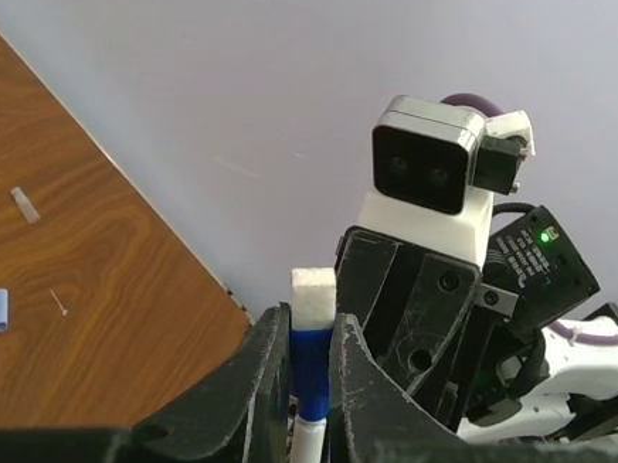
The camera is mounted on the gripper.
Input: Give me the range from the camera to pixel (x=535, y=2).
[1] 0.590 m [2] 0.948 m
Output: [1] 0.590 m
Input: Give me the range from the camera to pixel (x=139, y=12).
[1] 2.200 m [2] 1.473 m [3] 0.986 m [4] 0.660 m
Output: [4] 0.660 m
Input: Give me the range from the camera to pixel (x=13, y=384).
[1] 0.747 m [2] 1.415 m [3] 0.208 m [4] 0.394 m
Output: [4] 0.394 m
